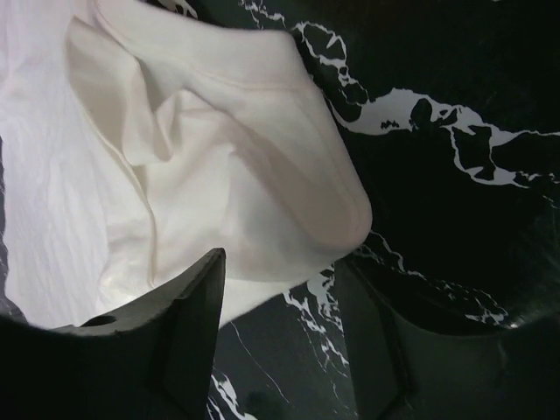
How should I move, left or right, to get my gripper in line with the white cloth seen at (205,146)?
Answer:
left
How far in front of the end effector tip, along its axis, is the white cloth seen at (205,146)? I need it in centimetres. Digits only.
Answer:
5.6
